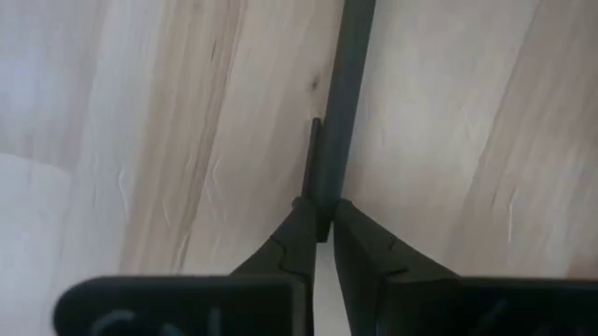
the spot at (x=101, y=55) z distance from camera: 10.4 cm.
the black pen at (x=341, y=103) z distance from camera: 10.1 cm.
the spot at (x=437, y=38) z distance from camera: 10.2 cm.
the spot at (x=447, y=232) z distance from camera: 11.0 cm.
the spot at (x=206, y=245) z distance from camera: 11.2 cm.
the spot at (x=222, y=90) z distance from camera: 10.5 cm.
